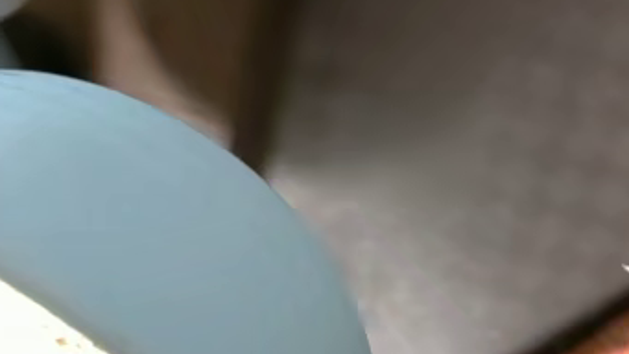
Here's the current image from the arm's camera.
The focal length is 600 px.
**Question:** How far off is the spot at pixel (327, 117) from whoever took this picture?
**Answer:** ~8.2 inches

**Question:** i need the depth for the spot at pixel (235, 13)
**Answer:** ~7.9 inches

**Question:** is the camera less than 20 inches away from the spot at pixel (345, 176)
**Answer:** yes

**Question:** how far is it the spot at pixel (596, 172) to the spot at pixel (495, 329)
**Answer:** ~2.8 inches

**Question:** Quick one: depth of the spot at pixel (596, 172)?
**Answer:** ~7.9 inches

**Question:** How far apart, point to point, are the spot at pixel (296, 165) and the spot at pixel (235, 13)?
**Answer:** ~2.2 inches

